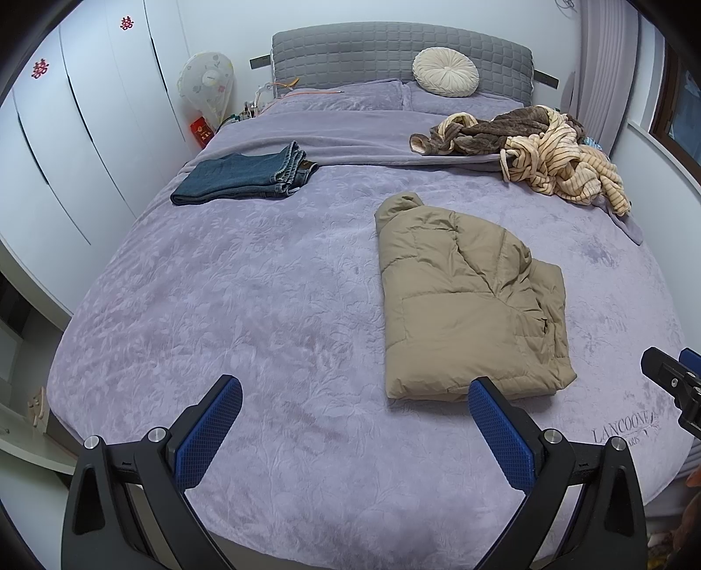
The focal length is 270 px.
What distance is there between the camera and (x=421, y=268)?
0.377 metres

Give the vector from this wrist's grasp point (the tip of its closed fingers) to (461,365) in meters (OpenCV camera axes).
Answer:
(0.127, 0.041, 0.159)

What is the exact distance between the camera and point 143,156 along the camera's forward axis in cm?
122.5

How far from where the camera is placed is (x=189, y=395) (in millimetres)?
368

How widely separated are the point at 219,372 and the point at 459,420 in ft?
1.260

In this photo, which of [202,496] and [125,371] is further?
[125,371]

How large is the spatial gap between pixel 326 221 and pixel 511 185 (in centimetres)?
59.3

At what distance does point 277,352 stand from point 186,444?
0.362m

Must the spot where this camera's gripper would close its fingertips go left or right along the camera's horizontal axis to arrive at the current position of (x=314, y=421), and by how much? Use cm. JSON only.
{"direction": "left", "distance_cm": 5.3}

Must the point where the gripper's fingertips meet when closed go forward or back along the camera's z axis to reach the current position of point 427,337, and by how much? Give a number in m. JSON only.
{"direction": "forward", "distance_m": 0.189}

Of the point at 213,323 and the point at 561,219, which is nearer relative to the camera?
the point at 213,323

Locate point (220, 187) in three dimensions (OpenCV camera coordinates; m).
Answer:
(-0.384, -0.324, 0.672)

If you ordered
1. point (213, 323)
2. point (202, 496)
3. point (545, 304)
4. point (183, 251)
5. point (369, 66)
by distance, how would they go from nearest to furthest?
point (202, 496) → point (545, 304) → point (213, 323) → point (183, 251) → point (369, 66)

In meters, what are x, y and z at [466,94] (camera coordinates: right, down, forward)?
(0.623, -1.114, 1.065)

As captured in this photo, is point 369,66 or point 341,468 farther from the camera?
point 369,66

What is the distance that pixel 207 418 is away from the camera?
0.266 ft

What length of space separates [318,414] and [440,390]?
0.172m

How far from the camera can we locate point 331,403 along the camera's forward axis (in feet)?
1.209

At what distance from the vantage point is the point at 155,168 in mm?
1370

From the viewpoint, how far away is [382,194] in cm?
64.1

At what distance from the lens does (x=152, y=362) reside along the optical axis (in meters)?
0.404

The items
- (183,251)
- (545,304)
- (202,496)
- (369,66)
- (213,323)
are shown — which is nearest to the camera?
(202,496)

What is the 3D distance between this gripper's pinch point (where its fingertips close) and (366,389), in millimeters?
270

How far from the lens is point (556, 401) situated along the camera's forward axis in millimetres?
324

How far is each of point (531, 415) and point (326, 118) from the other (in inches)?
46.74

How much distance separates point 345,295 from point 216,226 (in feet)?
1.300

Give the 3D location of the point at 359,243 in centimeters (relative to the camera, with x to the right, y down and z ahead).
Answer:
(1.3, -11.4, 54.3)
